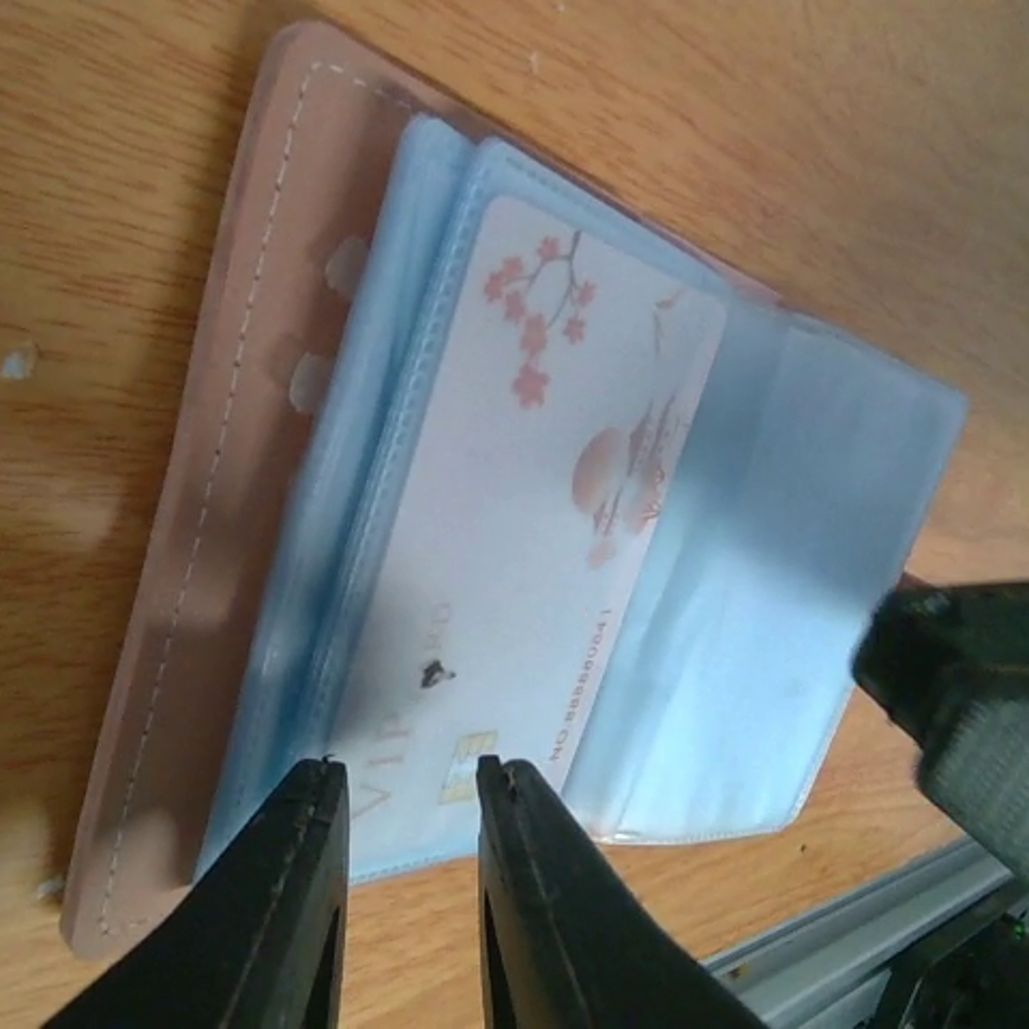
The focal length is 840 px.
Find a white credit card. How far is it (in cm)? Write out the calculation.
Location: (575, 363)
Edge pixels: (422, 854), (609, 248)
Span in the image = √((609 − 422)² + (854 − 248)²) = 634 px
True span ≈ 8.7 cm
Depth = focal length × true span ÷ span in the image = 840 × 8.7 ÷ 634 = 11.5 cm
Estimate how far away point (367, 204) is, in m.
0.090
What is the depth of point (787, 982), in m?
0.291
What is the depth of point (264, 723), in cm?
9.7
